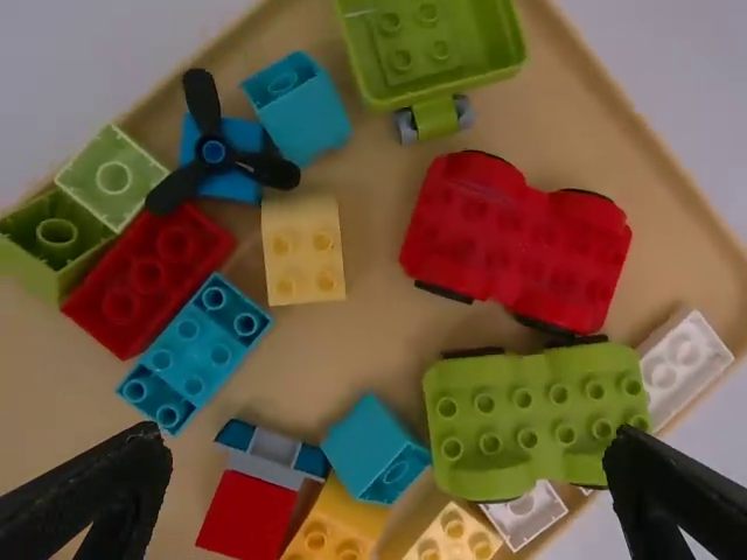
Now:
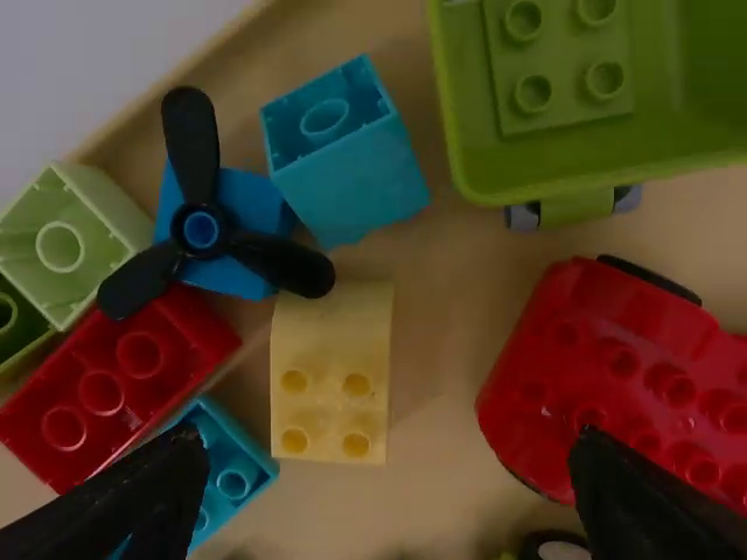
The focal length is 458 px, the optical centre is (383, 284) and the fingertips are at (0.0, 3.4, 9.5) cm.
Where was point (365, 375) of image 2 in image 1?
[327, 235]
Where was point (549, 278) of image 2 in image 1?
[430, 167]
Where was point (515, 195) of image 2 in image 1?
[398, 99]
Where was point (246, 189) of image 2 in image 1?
[239, 128]
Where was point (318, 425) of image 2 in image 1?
[299, 275]
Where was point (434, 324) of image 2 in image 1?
[365, 216]
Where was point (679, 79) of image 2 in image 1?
[480, 48]
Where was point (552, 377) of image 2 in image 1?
[442, 223]
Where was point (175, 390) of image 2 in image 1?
[200, 268]
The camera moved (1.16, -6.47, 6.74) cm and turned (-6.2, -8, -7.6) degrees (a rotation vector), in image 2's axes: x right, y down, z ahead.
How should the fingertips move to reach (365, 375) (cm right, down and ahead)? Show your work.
Match in image 1: (327, 235)
Lens distortion: small
With the camera's turn undone = (327, 235) rotated by (6.2, 8, 7.6) degrees = (401, 182)
Parallax in y = 182 - 375 = -193 px
Pixels from centre = 182 - 284 = -102 px
Depth = (focal length * move down - pixels from centre * move ahead) / parallax = (458 * (-6.47) - (-102) * 6.74) / (-193) = (-2963.26 - (-687.48)) / (-193) = -2275.78 / (-193) = 11.8 cm
Right of the camera = (x - centre x) * depth / focal length = (365 - 383) * 11.8 / 458 = -0.5 cm
Down from the camera = (y - centre y) * depth / focal length = (375 - 284) * 11.8 / 458 = 2.3 cm
From the fingertips = (right, down, depth) - fingertips = (-0.5, 2.3, 11.8) - (0.0, 3.4, 9.5) = (-0.5, -1.1, 2.3) cm
Between the fingers? no
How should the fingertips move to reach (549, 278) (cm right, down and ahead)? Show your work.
Match in image 1: (430, 167)
Lens distortion: small
With the camera's turn undone = (430, 167) rotated by (6.2, 8, 7.6) degrees = (518, 121)
Parallax in y = 121 - 278 = -157 px
Pixels from centre = 121 - 284 = -163 px
Depth = (focal length * move down - pixels from centre * move ahead) / parallax = (458 * (-6.47) - (-163) * 6.74) / (-157) = (-2963.26 - (-1098.62)) / (-157) = -1864.64 / (-157) = 11.9 cm
Right of the camera = (x - centre x) * depth / focal length = (549 - 383) * 11.9 / 458 = 4.3 cm
Down from the camera = (y - centre y) * depth / focal length = (278 - 284) * 11.9 / 458 = -0.2 cm
From the fingertips = (right, down, depth) - fingertips = (4.3, -0.2, 11.9) - (0.0, 3.4, 9.5) = (4.3, -3.6, 2.4) cm
Between the fingers? no
